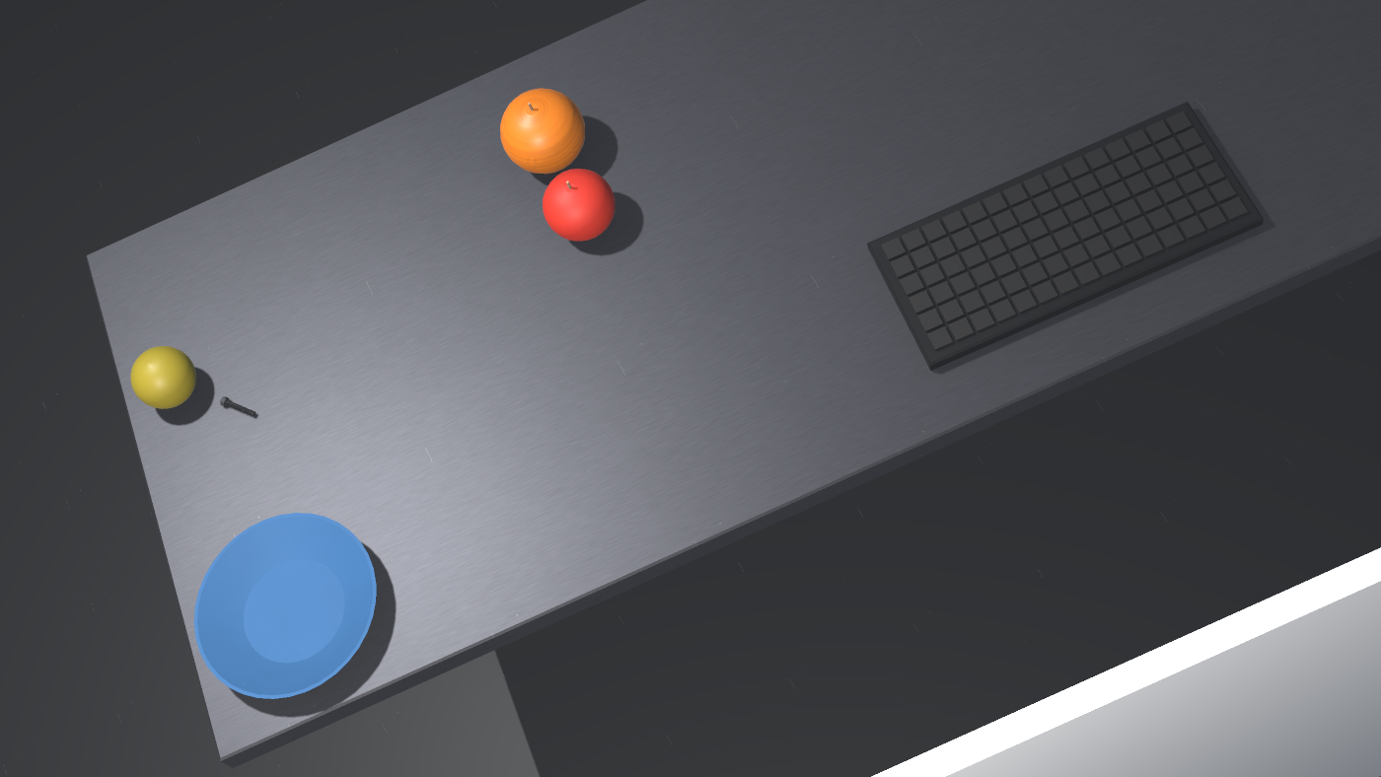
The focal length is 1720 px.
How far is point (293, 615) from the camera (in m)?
1.457
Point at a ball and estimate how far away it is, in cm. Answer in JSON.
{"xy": [163, 377], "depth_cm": 152.3}
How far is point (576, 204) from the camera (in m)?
1.506
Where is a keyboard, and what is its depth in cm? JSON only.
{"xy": [1062, 235], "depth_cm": 144.7}
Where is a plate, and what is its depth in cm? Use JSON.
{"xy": [285, 605], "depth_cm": 146.2}
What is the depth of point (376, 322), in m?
1.564
